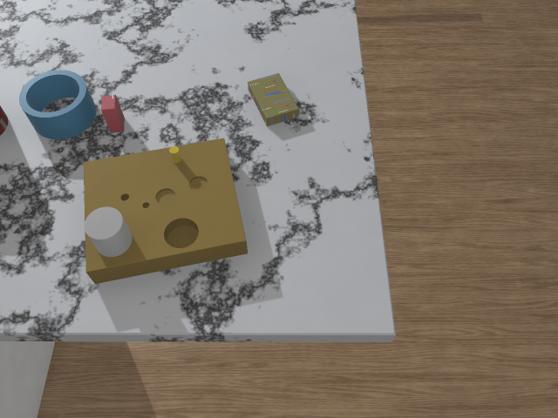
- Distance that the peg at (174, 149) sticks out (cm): 2.1
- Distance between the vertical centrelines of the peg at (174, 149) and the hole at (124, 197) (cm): 8.6
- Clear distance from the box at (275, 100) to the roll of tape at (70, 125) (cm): 23.8
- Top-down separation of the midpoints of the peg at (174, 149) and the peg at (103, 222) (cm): 14.1
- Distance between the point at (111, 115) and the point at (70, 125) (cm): 6.5
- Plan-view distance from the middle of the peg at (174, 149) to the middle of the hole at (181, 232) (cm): 11.6
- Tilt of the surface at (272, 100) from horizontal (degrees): 0
